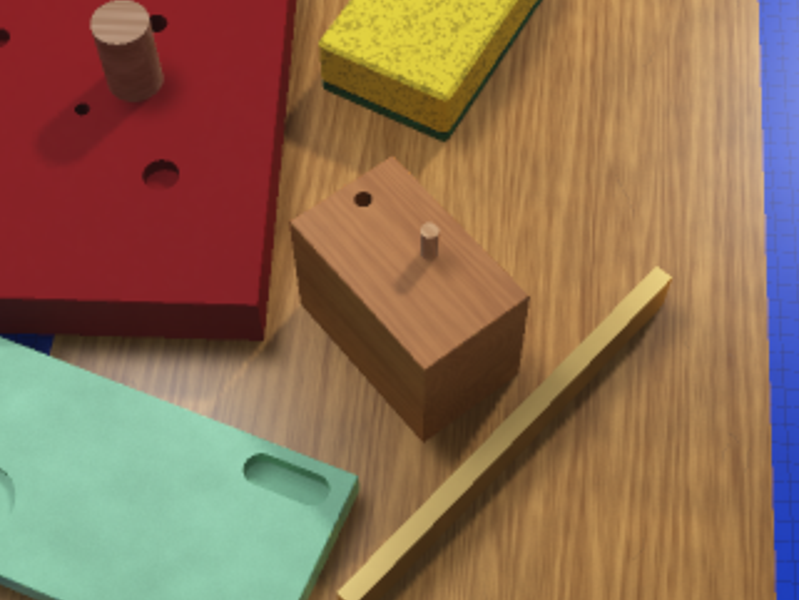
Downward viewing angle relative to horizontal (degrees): 59
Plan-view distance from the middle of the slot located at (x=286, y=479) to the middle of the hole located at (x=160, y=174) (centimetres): 15.4
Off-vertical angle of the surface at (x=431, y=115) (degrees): 1
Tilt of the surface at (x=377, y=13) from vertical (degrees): 90
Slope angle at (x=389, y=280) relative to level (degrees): 0
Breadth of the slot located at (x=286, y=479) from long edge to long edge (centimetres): 1.4
